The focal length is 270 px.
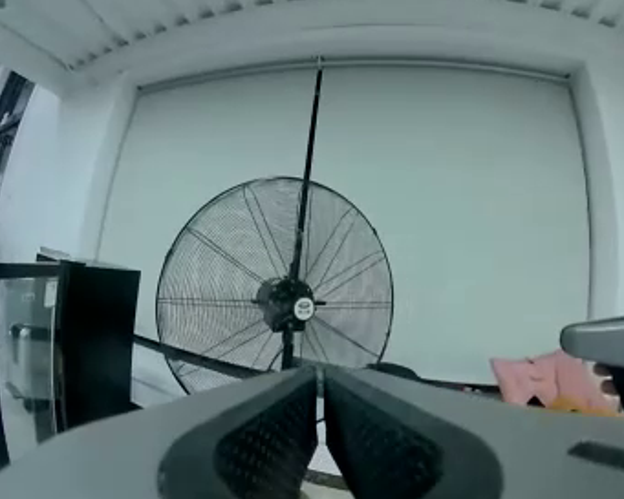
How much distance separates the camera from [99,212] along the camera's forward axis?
2.044 metres

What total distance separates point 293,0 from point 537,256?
228.0 centimetres

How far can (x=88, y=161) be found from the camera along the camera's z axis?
76.70 inches

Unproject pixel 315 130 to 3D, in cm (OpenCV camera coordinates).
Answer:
(2.1, -77.3, 169.2)

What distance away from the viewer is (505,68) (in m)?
1.388

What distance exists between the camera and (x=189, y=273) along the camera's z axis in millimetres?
783

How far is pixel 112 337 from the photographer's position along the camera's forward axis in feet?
3.483

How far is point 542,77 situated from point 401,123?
1099mm

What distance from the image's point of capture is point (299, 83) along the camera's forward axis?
175.5 centimetres

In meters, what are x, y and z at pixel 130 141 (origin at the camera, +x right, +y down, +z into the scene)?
(-1.627, -0.940, 2.109)

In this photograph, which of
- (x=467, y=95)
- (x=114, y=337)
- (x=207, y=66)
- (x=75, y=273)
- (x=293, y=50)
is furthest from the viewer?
(x=207, y=66)

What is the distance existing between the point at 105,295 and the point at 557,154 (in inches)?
99.58

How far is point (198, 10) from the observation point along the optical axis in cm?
157.2

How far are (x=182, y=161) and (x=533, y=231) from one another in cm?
240.9

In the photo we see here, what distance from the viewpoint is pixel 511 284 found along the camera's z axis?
1332 millimetres

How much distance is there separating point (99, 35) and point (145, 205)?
1.711 meters

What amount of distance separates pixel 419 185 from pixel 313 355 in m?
1.134

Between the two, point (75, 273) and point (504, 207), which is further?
point (504, 207)

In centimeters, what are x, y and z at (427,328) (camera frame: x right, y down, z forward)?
(62.7, 43.9, 142.8)

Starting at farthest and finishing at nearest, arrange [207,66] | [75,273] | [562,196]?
1. [207,66]
2. [562,196]
3. [75,273]

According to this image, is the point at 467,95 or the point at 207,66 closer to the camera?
the point at 467,95

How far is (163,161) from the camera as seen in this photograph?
1.979 metres
